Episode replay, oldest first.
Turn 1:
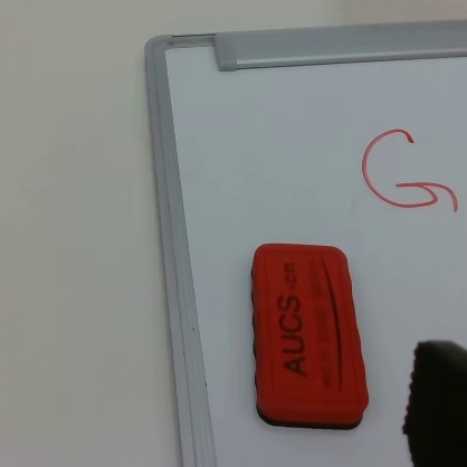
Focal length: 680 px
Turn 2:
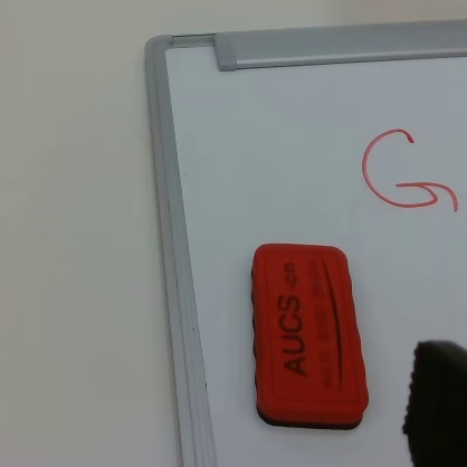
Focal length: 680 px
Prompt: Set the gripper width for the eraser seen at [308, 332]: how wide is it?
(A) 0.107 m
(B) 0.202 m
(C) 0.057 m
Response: C

